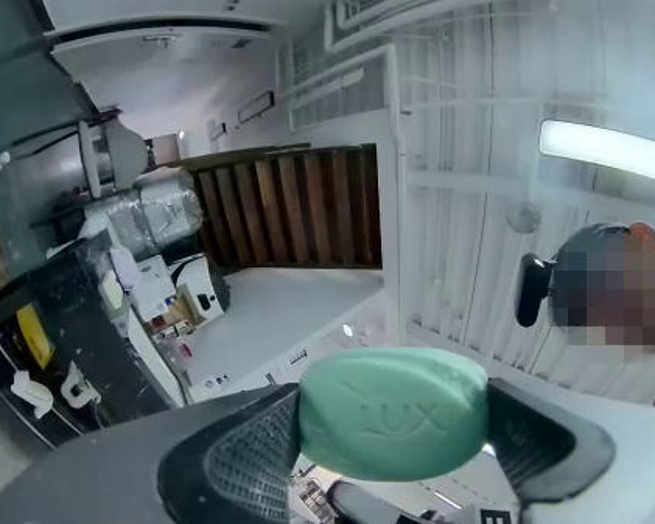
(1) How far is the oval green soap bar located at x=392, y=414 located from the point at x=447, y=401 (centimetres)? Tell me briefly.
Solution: roughly 1.9 centimeters
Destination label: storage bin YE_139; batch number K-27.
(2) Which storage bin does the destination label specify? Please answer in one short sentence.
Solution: The label specifies storage bin YE_139.
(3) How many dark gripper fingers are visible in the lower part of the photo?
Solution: Two dark gripper fingers are visible.
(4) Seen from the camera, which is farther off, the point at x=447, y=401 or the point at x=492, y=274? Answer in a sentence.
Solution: It would be the point at x=492, y=274.
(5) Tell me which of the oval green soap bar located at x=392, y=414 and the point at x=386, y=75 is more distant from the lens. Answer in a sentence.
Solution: The point at x=386, y=75 is the farther one.
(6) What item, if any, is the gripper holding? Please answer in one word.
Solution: Soap
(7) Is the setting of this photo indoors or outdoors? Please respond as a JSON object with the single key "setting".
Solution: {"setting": "indoors"}
